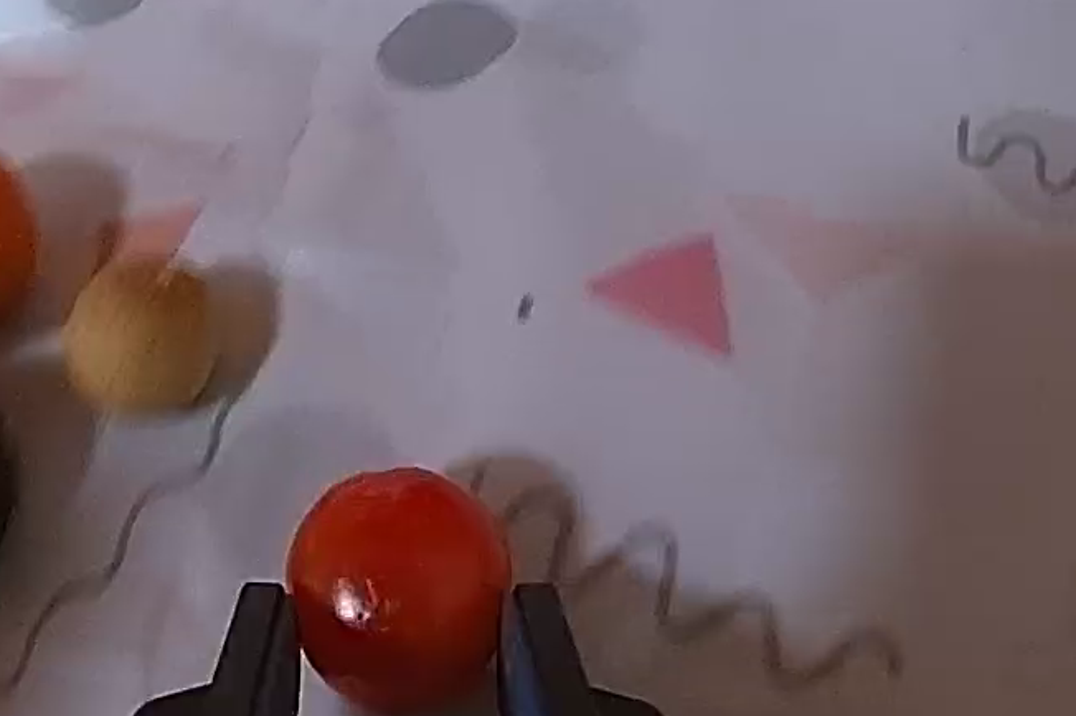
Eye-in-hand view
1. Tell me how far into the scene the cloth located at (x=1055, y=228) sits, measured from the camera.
15.0 cm
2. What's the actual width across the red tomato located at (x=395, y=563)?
2.5 cm
